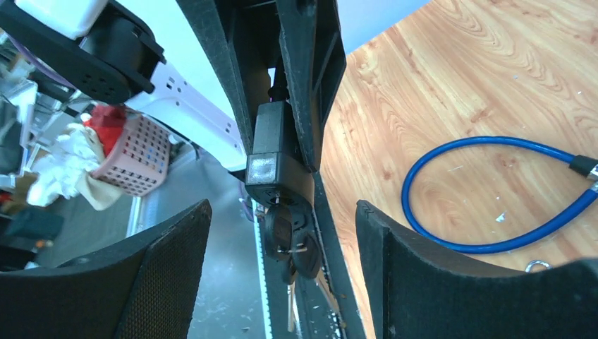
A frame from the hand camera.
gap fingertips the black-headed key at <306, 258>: 3.5 centimetres
